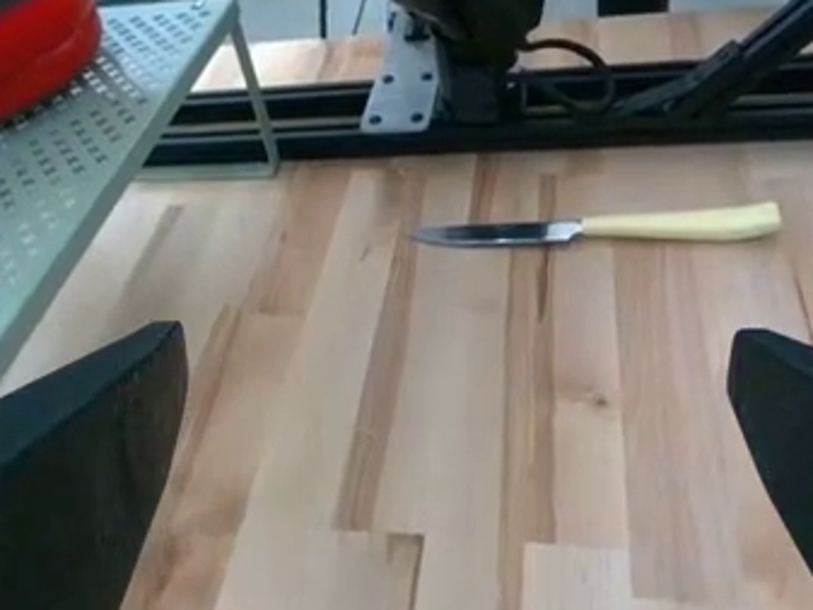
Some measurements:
To tow the pale handle toward the nearer side edge of the picture, do you pull it right?
yes
In a sideways sweep starting at the far right edge of the camera view, does the gripper line up with the pale handle before or after its current spot?
before
